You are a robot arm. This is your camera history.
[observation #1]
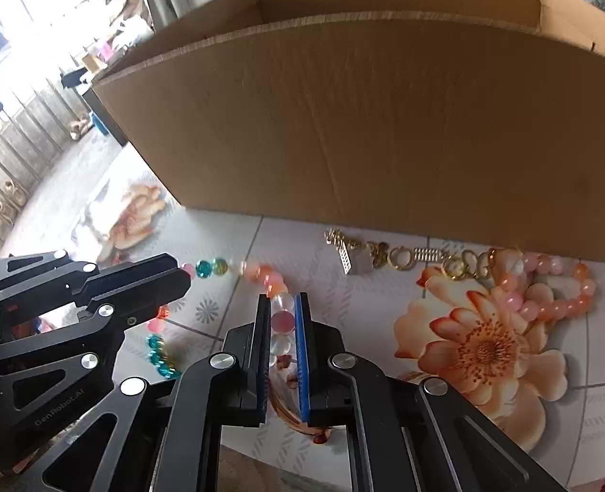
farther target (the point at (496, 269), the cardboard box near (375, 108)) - The point at (496, 269).
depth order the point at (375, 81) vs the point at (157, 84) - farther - The point at (157, 84).
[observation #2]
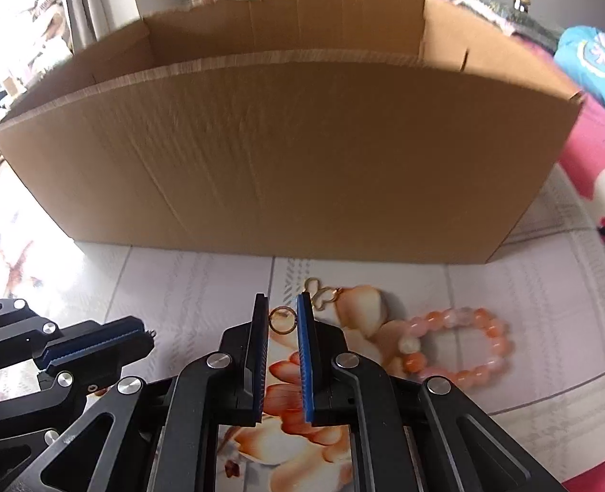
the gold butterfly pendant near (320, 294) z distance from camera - 0.177 metres.
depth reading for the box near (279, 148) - 0.114 metres.
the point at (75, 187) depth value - 0.146 metres.
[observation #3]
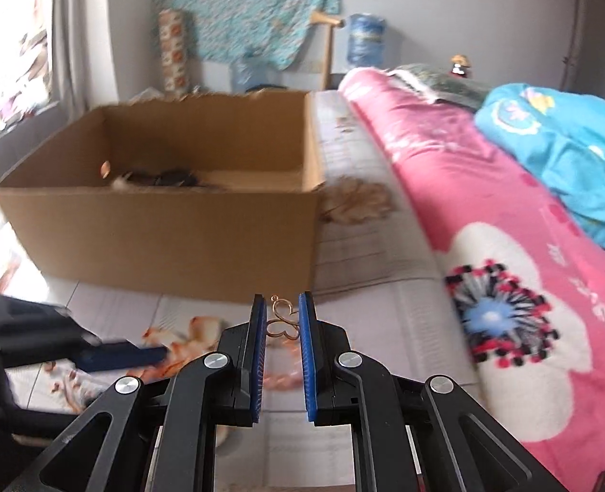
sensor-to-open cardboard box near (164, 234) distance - 0.176 metres.
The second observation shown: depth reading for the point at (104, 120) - 0.102 metres.
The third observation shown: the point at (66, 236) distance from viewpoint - 0.180 metres.
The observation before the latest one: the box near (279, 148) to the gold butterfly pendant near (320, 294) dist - 0.095 metres.
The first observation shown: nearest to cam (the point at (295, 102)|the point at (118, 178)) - The point at (295, 102).
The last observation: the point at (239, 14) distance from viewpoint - 1.532 metres.
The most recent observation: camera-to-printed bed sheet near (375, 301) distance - 0.223 metres.
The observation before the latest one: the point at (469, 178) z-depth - 0.115 metres.
